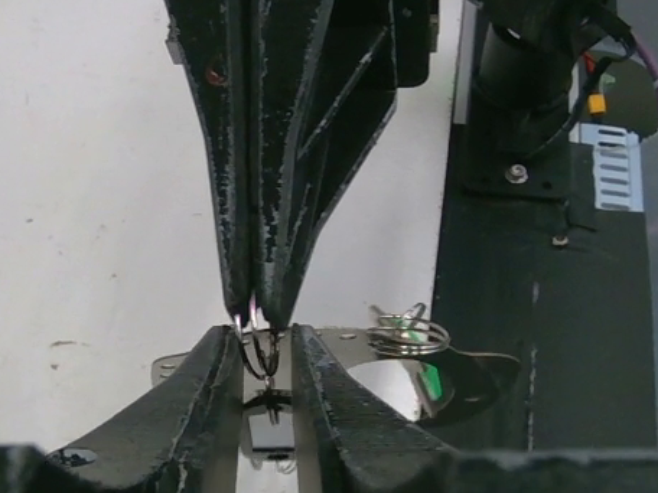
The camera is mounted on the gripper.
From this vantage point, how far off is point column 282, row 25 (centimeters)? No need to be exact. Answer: 13
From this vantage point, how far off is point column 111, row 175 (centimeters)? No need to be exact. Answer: 47
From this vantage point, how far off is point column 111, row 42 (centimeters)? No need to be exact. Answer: 54
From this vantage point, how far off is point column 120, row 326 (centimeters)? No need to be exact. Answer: 41
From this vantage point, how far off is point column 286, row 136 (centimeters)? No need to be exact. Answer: 13
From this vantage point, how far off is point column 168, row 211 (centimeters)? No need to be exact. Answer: 45
